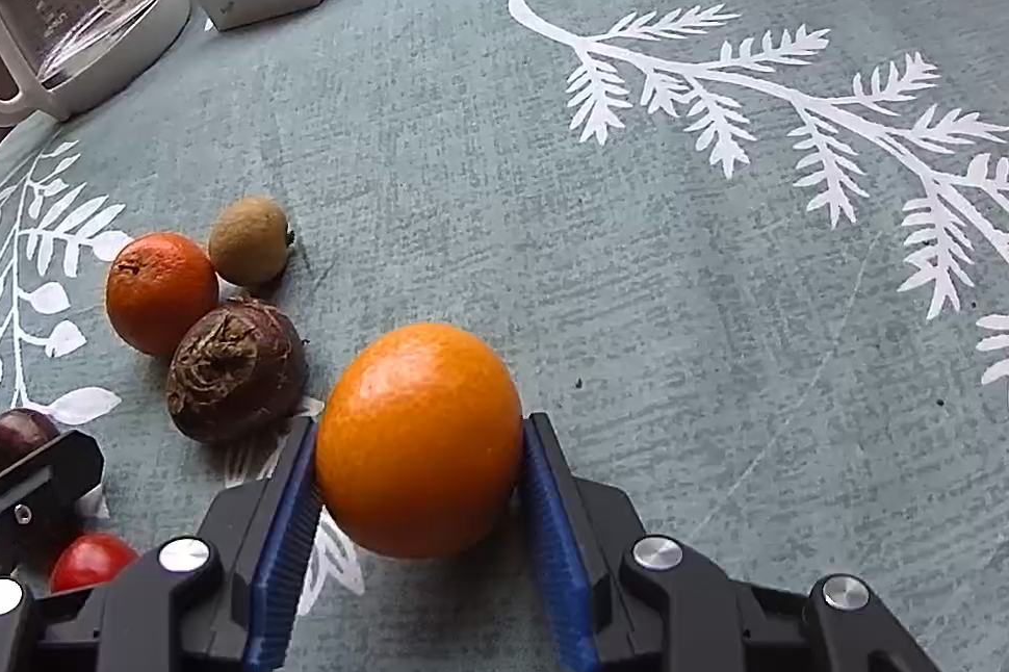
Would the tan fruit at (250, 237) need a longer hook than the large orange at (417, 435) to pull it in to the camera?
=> yes
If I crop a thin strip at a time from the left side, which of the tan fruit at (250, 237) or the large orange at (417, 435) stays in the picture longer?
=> the large orange
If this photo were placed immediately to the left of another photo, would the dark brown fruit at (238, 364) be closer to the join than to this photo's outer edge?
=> no
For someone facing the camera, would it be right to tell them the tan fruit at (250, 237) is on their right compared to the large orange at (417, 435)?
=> yes
